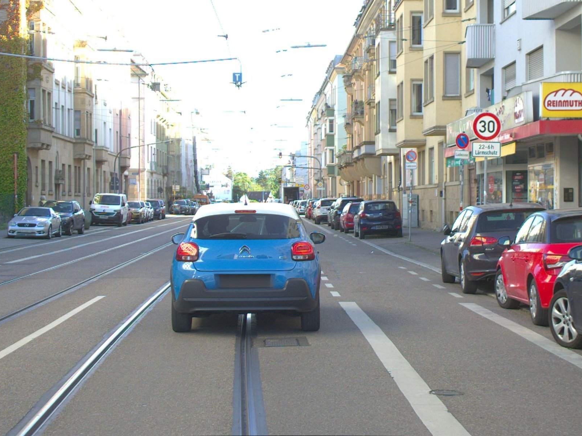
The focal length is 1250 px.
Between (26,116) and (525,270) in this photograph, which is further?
(26,116)

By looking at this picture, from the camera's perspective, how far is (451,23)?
47.3m

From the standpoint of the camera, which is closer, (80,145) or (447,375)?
(447,375)

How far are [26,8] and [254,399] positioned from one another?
57.3m

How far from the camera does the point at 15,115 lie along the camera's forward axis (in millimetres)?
64168

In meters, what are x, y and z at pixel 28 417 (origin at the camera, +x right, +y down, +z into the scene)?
(-1.84, 1.39, 8.73)

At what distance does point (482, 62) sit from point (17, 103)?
90.9 ft

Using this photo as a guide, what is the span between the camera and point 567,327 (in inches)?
519

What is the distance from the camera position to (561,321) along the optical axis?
13.2 meters

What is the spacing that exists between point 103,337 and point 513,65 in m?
28.0

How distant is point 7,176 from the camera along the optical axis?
6416 cm

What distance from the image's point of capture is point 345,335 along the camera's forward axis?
13.9m

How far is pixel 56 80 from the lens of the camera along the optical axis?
216 ft

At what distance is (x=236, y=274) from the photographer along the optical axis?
13.3 m

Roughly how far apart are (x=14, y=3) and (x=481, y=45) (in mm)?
31859

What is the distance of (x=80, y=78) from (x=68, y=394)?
70.5 meters

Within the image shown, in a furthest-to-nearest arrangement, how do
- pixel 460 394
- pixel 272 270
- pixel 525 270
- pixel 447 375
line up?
pixel 525 270
pixel 272 270
pixel 447 375
pixel 460 394

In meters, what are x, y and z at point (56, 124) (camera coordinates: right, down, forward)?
(-12.37, -4.91, 65.57)

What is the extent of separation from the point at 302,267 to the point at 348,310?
13.2 ft

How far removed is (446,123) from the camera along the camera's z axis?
47736mm

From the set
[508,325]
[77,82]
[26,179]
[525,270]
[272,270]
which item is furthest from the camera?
[77,82]

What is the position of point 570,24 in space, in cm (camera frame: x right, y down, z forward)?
(711, -488, 3169)

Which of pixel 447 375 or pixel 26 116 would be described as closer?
pixel 447 375
